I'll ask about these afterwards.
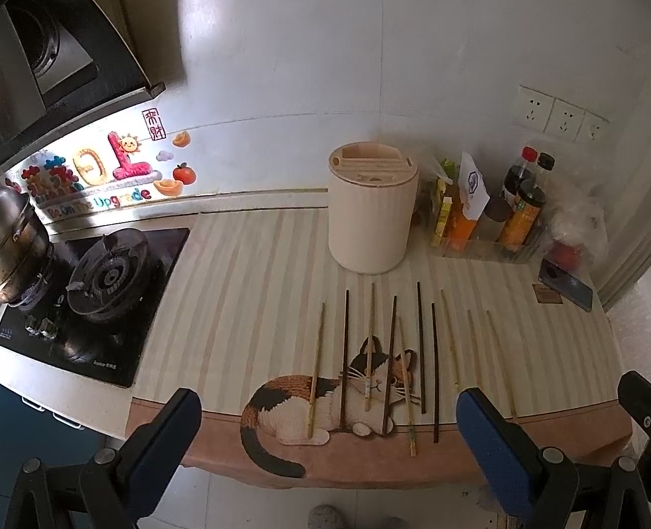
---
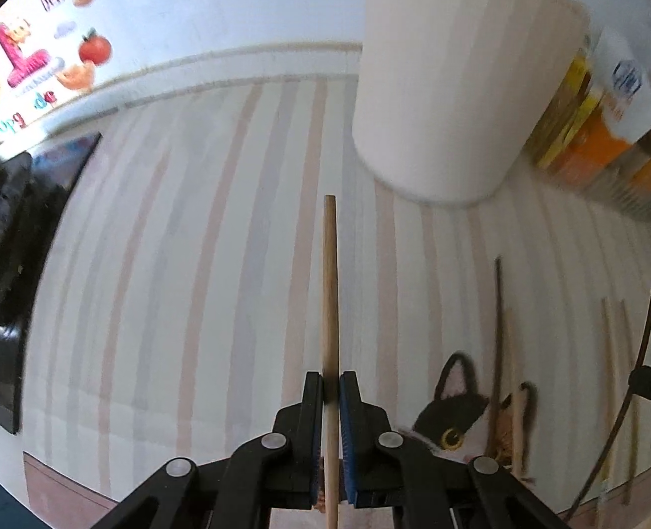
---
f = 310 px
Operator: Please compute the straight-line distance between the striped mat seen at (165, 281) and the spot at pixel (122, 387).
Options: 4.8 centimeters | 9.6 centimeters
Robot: 9.6 centimeters
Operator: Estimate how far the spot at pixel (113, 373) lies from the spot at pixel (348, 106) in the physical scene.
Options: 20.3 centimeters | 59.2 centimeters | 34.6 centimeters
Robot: 34.6 centimeters
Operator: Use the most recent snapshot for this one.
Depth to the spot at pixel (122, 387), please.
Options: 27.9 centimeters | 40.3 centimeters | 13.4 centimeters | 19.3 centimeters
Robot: 19.3 centimeters
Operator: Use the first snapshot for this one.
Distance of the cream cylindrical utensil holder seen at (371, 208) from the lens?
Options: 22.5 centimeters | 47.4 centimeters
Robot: 47.4 centimeters
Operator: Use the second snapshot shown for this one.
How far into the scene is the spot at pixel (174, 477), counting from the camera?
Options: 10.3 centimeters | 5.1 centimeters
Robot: 5.1 centimeters
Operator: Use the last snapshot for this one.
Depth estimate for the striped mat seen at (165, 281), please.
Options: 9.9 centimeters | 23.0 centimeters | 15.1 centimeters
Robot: 23.0 centimeters
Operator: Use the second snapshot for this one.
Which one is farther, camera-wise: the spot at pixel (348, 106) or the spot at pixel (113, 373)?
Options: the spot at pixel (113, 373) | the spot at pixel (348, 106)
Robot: the spot at pixel (348, 106)
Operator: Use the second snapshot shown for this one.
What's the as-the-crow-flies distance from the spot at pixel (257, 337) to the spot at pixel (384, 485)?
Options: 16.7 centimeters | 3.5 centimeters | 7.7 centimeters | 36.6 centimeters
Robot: 16.7 centimeters
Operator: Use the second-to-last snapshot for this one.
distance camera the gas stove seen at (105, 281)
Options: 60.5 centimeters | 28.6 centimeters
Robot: 60.5 centimeters
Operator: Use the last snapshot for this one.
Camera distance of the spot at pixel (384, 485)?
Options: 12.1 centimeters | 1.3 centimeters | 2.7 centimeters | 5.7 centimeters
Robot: 5.7 centimeters
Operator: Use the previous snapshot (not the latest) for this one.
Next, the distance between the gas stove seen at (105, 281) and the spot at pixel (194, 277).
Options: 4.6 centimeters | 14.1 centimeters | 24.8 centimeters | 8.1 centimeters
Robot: 24.8 centimeters
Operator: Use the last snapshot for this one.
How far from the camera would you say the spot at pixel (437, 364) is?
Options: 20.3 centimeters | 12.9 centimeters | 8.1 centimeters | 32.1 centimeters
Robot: 20.3 centimeters
